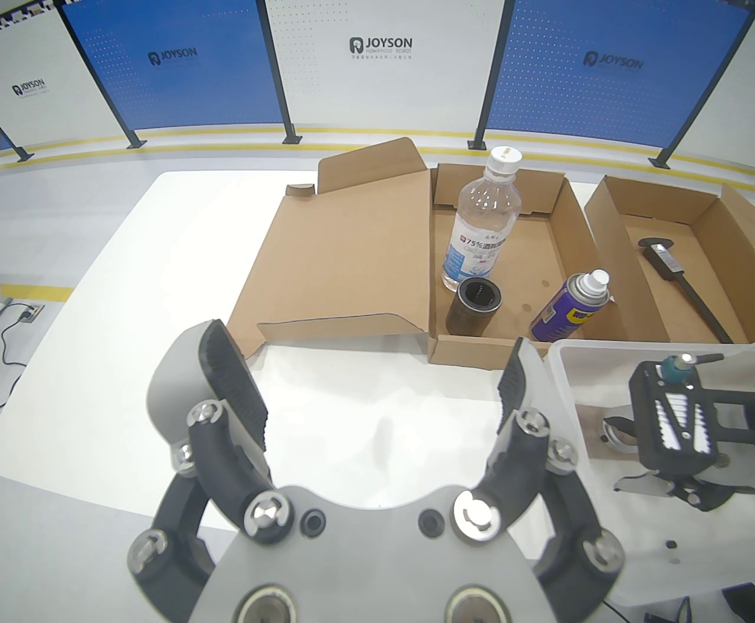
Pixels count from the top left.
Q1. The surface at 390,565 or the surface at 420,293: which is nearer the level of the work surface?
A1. It's the surface at 420,293.

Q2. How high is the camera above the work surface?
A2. It's 0.329 m up.

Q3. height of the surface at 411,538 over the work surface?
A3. Its height is 0.257 m.

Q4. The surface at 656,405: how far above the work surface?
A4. Its height is 0.148 m.

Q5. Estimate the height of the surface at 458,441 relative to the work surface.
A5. Its height is 0.000 m.

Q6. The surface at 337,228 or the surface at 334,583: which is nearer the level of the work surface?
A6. It's the surface at 337,228.

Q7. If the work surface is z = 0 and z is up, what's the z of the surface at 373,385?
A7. It's 0.000 m up.

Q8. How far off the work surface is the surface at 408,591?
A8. It's 0.261 m up.

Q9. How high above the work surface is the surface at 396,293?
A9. Its height is 0.059 m.

